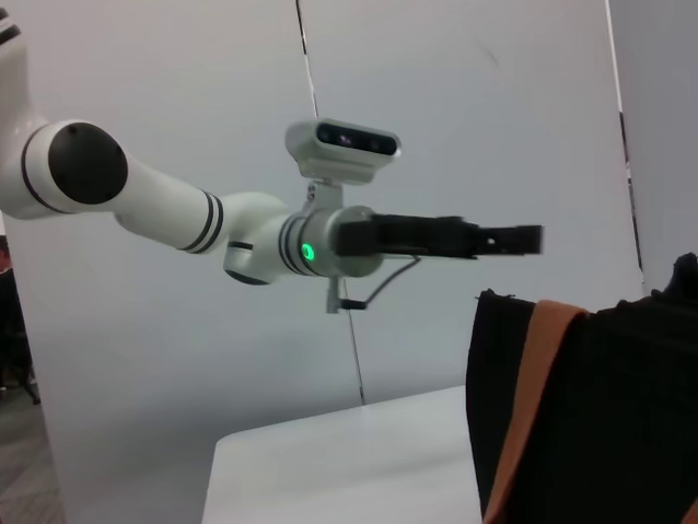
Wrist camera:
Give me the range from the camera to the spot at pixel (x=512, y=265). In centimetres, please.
90.5
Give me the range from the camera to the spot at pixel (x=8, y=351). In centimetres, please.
414.5
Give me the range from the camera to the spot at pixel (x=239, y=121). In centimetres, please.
83.9
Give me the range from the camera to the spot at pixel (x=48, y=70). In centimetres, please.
80.3
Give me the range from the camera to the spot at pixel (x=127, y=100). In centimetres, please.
81.9
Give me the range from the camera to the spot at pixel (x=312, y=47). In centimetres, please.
84.4
